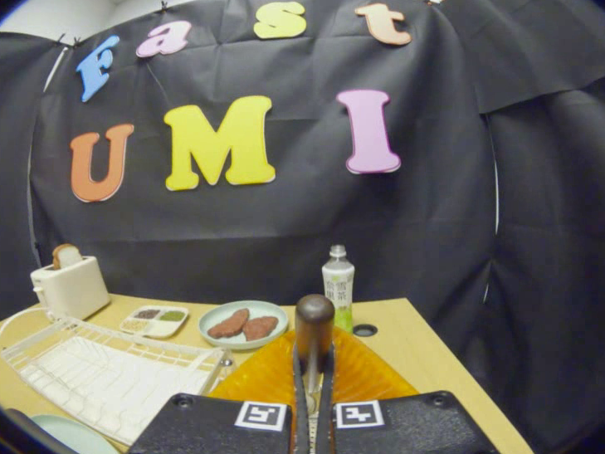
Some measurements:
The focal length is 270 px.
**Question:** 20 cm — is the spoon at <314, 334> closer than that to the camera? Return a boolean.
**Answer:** true

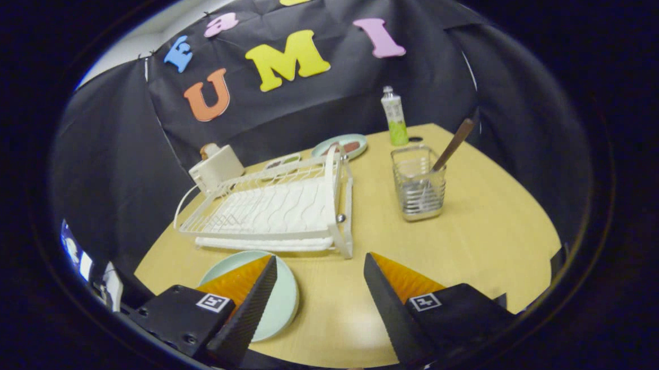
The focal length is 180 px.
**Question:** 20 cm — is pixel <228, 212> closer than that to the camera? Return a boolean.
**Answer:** false

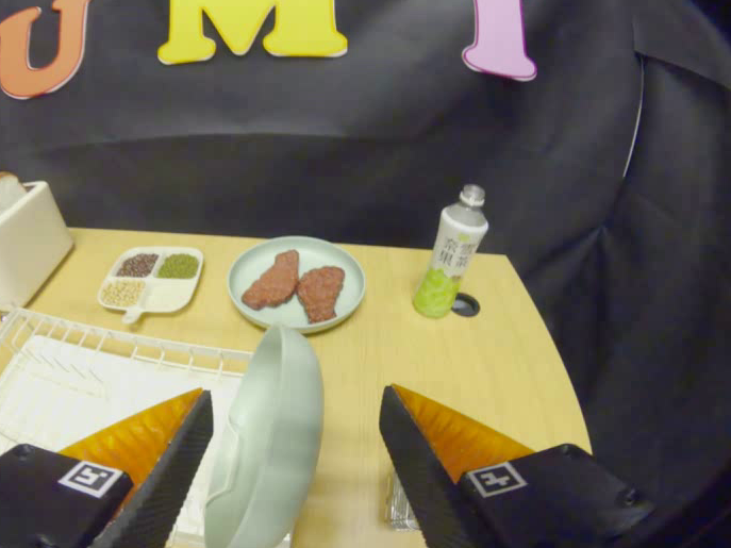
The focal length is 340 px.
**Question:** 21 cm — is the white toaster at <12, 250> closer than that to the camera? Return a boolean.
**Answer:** false

